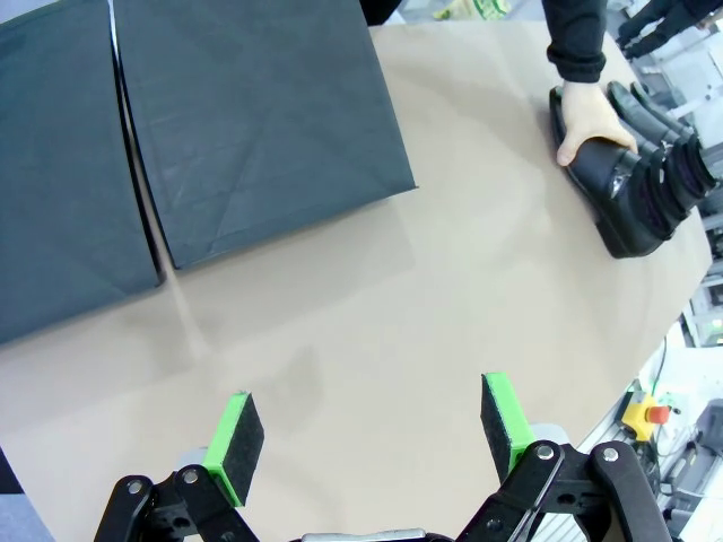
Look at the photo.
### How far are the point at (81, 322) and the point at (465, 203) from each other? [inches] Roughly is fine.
16

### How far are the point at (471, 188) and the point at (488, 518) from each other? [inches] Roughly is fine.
17

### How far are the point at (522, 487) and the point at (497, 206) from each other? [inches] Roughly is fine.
17

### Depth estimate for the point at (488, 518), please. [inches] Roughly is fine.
3

